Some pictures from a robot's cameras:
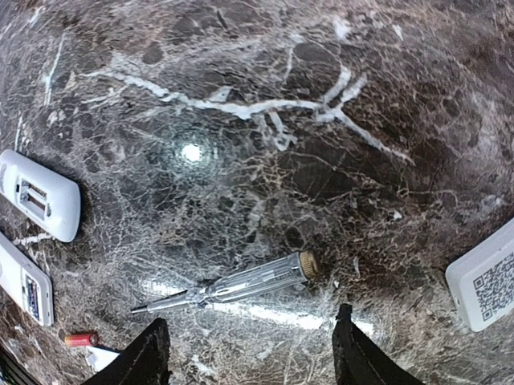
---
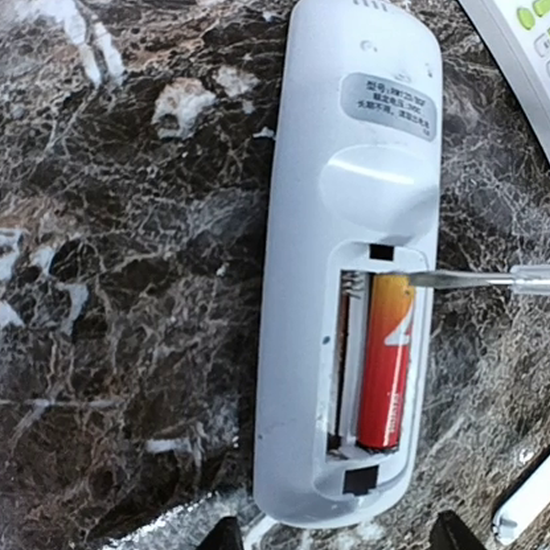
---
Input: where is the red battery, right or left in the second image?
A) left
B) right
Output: B
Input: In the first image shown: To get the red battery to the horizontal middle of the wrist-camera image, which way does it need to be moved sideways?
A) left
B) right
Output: B
